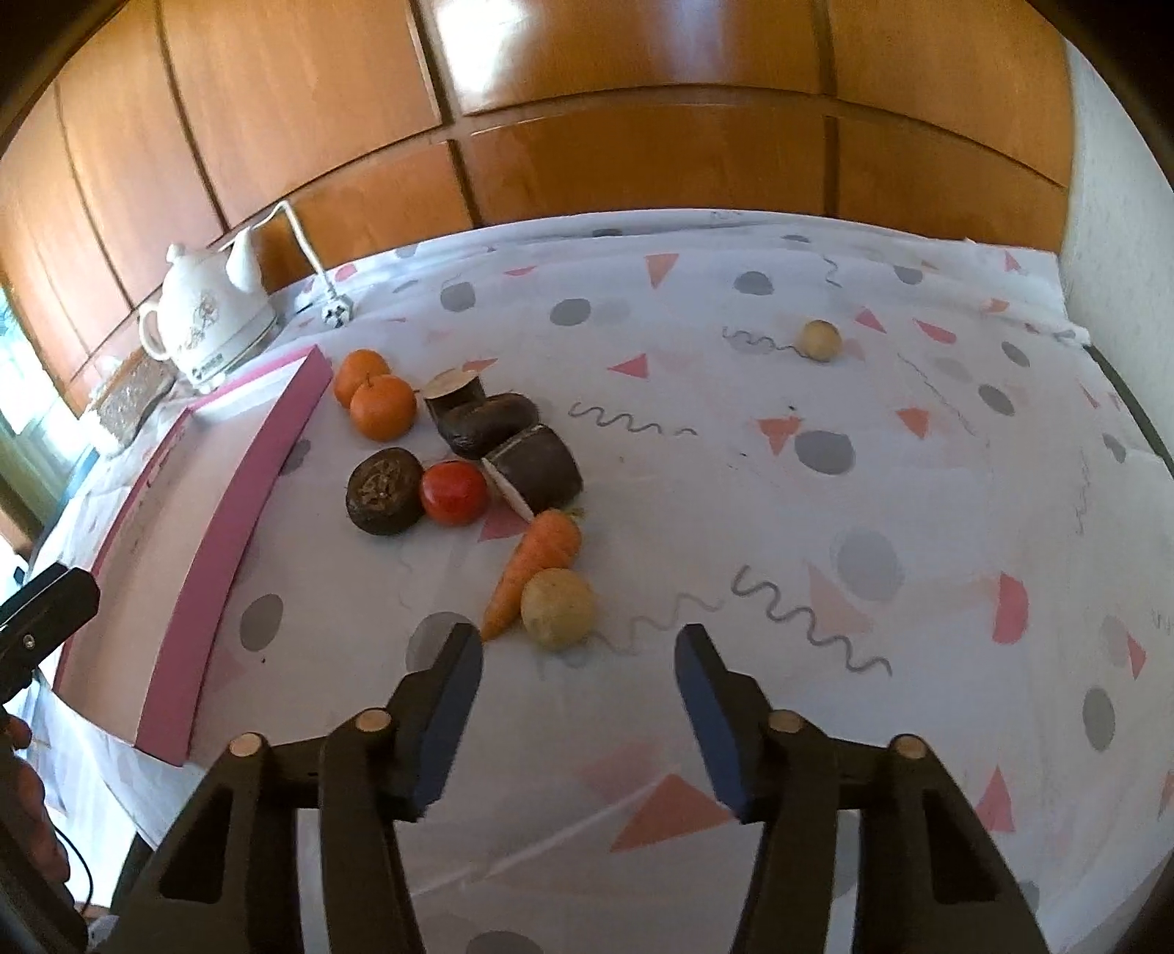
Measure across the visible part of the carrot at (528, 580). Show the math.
Physical span ≈ 5.1 cm
Opposite edges: (495, 637), (567, 516)
Span in pixels = √((567 - 495)² + (637 - 516)²) = 141 px
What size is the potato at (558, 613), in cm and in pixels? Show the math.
Physical span ≈ 2.7 cm
Opposite edges: (558, 569), (558, 649)
Span in pixels = 649 - 569 = 80 px
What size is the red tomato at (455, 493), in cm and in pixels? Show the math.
Physical span ≈ 2.9 cm
Opposite edges: (420, 493), (488, 493)
Span in pixels = 488 - 420 = 68 px
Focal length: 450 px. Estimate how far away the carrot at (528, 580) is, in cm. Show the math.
Depth = focal length × physical span / span in pixels = 450 × 5.1 / 141 = 16.3 cm
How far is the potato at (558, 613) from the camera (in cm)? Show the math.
Depth = focal length × physical span / span in pixels = 450 × 2.7 / 80 = 15.2 cm
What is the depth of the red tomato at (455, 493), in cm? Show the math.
Depth = focal length × physical span / span in pixels = 450 × 2.9 / 68 = 19.2 cm
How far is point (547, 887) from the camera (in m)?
0.099
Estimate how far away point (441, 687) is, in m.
0.087
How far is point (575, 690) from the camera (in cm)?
14.1
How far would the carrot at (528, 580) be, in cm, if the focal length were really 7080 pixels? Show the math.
Depth = focal length × physical span / span in pixels = 7080 × 5.1 / 141 = 256.1 cm
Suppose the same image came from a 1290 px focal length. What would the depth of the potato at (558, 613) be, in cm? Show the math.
Depth = focal length × physical span / span in pixels = 1290 × 2.7 / 80 = 43.5 cm
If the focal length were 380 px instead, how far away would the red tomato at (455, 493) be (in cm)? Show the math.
Depth = focal length × physical span / span in pixels = 380 × 2.9 / 68 = 16.2 cm
